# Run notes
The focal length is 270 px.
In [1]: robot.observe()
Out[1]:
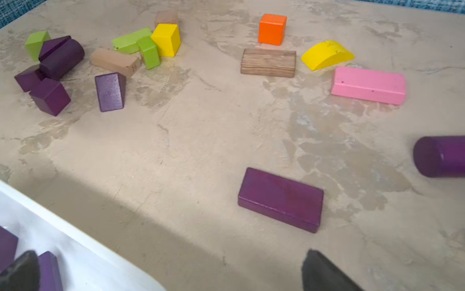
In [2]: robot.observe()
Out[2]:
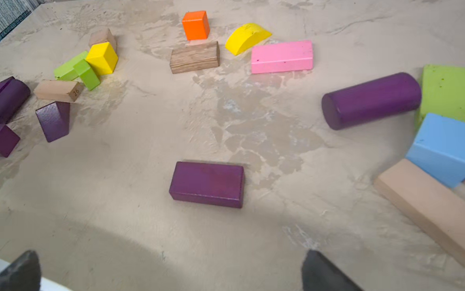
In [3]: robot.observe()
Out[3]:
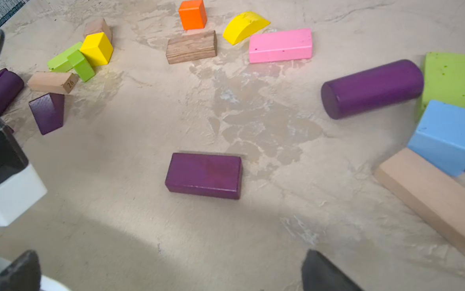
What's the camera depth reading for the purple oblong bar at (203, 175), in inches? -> Looks like 8.5 inches.
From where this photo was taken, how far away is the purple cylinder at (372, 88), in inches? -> Maybe 9.0 inches.
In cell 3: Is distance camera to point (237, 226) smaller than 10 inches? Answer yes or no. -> yes
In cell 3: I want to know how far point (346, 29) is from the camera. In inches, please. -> I'd say 12.0 inches.
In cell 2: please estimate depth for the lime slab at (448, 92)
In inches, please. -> Maybe 9.6 inches.
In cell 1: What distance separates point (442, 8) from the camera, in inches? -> Its depth is about 17.1 inches.
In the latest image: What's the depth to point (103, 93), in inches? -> Point (103, 93) sits about 12.1 inches away.
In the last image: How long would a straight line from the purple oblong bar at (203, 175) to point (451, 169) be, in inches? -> Close to 6.3 inches.
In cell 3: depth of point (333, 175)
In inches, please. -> It's about 8.8 inches away.
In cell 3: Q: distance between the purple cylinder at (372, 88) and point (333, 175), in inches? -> Straight line: 2.7 inches.
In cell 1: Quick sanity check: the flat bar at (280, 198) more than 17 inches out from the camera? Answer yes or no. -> no
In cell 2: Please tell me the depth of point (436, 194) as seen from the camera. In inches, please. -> Maybe 8.0 inches.
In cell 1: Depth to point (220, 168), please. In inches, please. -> I'd estimate 10.1 inches.
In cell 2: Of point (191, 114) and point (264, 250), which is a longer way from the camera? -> The more distant is point (191, 114).
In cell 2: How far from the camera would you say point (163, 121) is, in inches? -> Roughly 11.2 inches.
